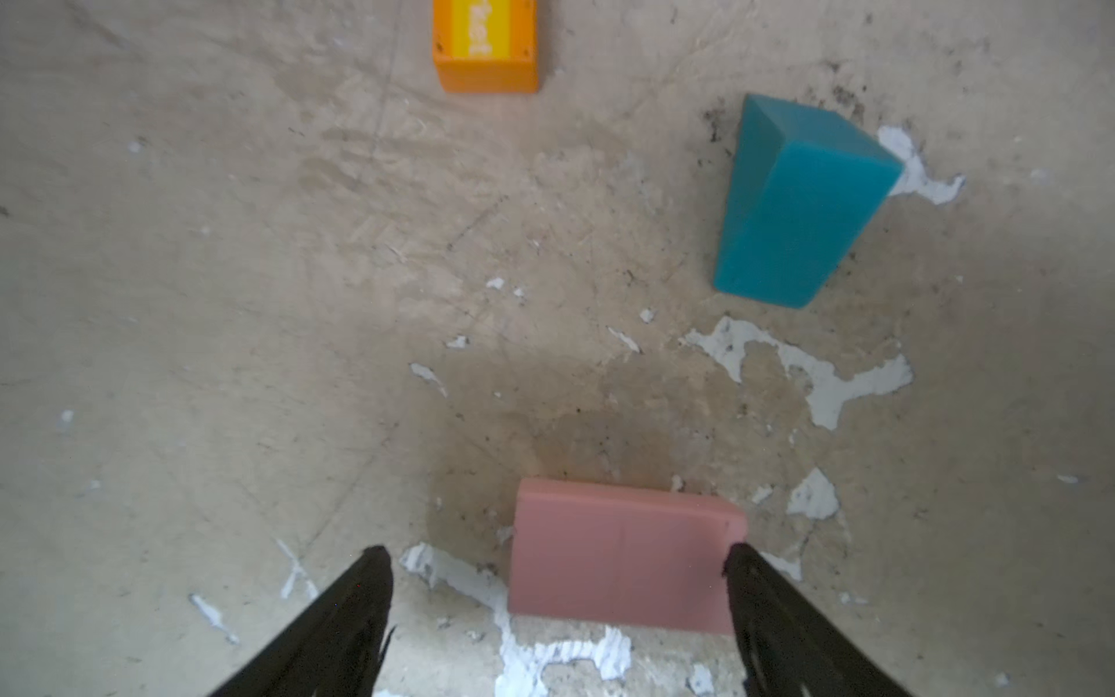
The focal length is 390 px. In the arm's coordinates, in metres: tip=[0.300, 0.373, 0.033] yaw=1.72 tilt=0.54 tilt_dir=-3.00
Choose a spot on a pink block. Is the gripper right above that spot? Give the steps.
Pink block: pixel (617, 553)
Going straight down, the gripper lands at: (551, 560)
Offset right in the picture ≈ 0.016 m
Offset up in the picture ≈ 0.002 m
Picture right, in the arm's axes = (cos(yaw), sin(yaw)) = (cos(1.72), sin(1.72)) = (-0.149, 0.989)
Picture up, in the arm's axes = (-sin(yaw), cos(yaw)) = (-0.989, -0.149)
Move = offset right × picture right + offset up × picture up = 0.016 × (-0.149, 0.989) + 0.002 × (-0.989, -0.149) = (-0.004, 0.016) m
New position = tip + move = (0.300, 0.373) + (-0.004, 0.016) = (0.296, 0.389) m
Distance to move = √((-0.004)² + 0.016²) = 0.016 m
Lined up (within 0.02 m)? 0.016 < 0.02, so yes
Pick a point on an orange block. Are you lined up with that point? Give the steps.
Orange block: pixel (485, 32)
Going straight down, the gripper lands at: (551, 560)
Offset right in the picture ≈ -0.018 m
Offset up in the picture ≈ 0.129 m
Picture right, in the arm's axes = (cos(yaw), sin(yaw)) = (cos(1.72), sin(1.72)) = (-0.149, 0.989)
Picture up, in the arm's axes = (-sin(yaw), cos(yaw)) = (-0.989, -0.149)
Move = offset right × picture right + offset up × picture up = -0.018 × (-0.149, 0.989) + 0.129 × (-0.989, -0.149) = (-0.125, -0.037) m
New position = tip + move = (0.300, 0.373) + (-0.125, -0.037) = (0.175, 0.336) m
Distance to move = √((-0.125)² + (-0.037)²) = 0.130 m
Lined up (within 0.02 m)? 0.130 ≥ 0.02, so no
